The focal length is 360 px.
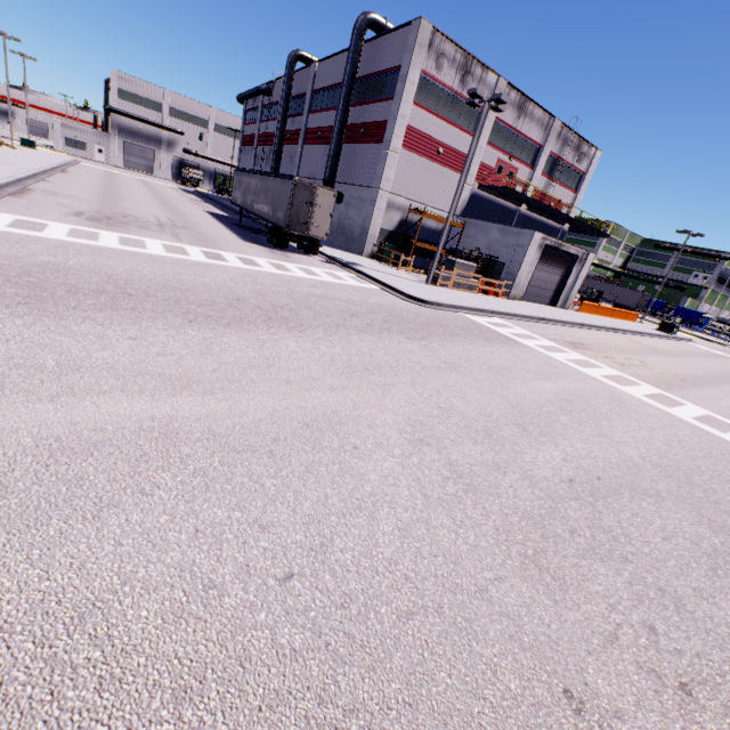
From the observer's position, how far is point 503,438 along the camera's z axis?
21.4 feet

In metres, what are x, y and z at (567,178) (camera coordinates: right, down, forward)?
(20.32, -18.71, 36.62)

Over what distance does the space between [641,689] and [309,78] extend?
45.6 meters

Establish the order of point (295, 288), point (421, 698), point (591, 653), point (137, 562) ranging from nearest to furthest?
point (421, 698) → point (137, 562) → point (591, 653) → point (295, 288)

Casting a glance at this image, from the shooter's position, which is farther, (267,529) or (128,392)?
(128,392)

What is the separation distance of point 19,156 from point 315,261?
30542 millimetres

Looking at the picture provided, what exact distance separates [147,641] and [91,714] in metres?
0.41

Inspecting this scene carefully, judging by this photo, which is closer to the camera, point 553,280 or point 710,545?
point 710,545

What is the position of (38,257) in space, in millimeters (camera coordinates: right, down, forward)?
(-8093, -2669, 9039)

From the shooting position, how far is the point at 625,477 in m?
6.36

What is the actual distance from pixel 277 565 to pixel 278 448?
164 cm

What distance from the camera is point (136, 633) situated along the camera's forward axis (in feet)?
8.04

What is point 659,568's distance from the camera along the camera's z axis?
4410 mm

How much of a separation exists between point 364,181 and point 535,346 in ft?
66.2

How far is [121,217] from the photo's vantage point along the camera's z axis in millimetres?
17688

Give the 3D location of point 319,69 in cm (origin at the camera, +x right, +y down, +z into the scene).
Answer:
(-425, -2793, 3444)

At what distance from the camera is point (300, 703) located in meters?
2.34

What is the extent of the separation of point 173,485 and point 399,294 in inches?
591

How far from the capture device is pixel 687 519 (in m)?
5.61

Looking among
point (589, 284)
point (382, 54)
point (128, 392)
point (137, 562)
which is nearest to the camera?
point (137, 562)

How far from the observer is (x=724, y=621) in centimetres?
391

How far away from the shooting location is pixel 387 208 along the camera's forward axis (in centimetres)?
2767

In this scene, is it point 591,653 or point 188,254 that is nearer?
point 591,653
